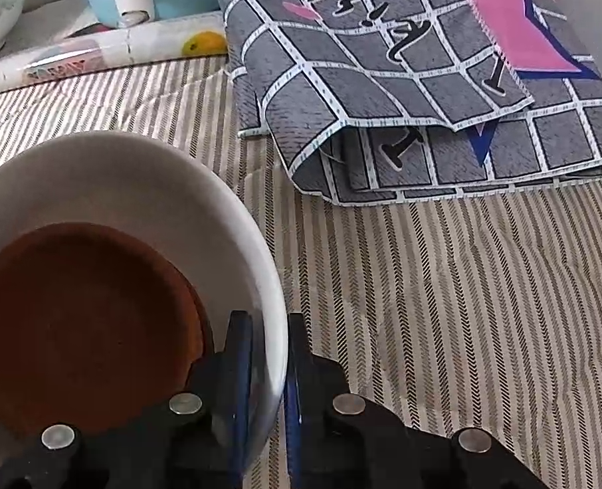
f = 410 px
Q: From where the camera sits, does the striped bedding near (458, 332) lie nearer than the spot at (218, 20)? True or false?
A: true
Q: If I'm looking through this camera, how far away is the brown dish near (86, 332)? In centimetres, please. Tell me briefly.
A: Roughly 10.7 centimeters from the viewpoint.
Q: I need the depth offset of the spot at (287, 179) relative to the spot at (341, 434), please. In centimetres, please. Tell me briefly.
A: Close to 15.9 centimeters.
